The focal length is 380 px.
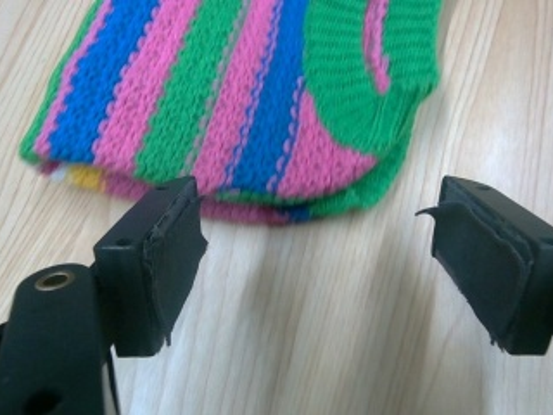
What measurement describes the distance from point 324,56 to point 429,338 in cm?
10.2

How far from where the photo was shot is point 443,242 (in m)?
0.10

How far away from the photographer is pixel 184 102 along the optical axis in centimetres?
13.1

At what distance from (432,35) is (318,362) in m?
0.12

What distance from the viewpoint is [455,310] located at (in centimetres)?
11.2

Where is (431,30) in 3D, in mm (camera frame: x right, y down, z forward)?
(58, -66, 137)

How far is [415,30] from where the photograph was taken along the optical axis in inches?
5.44

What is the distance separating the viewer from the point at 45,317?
0.203 feet

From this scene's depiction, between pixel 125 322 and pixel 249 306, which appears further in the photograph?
pixel 249 306

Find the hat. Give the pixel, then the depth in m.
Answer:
[256, 95], 0.132 m

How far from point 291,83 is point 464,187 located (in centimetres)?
7.1

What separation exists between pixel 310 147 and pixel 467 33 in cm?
8.2

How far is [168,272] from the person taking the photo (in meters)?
0.08

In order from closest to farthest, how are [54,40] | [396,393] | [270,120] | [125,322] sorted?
[125,322]
[396,393]
[270,120]
[54,40]

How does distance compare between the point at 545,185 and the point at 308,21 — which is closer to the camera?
the point at 545,185

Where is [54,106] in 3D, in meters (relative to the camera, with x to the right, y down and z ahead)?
(-0.077, -0.035, 0.133)

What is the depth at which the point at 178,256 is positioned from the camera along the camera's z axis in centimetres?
8.7

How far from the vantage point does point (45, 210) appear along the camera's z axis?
0.15 metres
